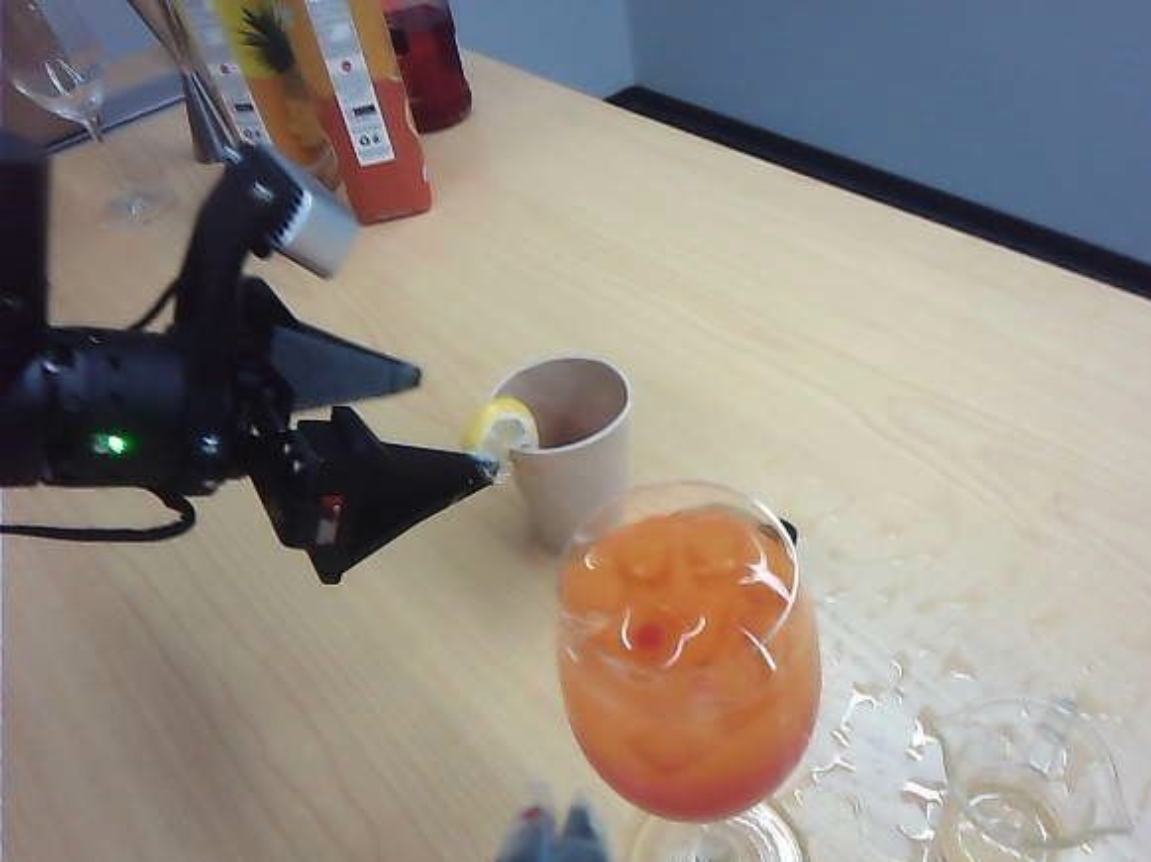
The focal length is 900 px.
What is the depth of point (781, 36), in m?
2.071
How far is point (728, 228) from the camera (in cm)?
72.4
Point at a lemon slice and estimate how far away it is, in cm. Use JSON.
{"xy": [506, 423], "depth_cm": 43.1}
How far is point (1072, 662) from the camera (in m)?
0.425
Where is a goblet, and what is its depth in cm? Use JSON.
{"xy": [688, 654], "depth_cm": 23.2}
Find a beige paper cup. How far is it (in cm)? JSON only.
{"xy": [575, 460], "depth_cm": 43.1}
